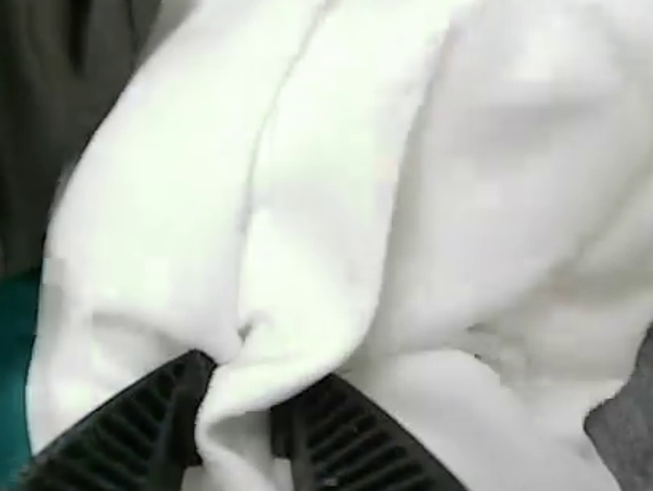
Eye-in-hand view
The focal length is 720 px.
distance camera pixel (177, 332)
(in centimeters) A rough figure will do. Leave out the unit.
12
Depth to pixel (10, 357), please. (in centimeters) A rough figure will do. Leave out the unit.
14
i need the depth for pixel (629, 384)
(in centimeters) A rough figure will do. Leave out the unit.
16
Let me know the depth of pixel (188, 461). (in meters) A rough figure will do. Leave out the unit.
0.12
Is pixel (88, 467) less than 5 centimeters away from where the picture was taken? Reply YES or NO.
NO
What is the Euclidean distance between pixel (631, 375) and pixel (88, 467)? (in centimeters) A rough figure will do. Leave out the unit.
11
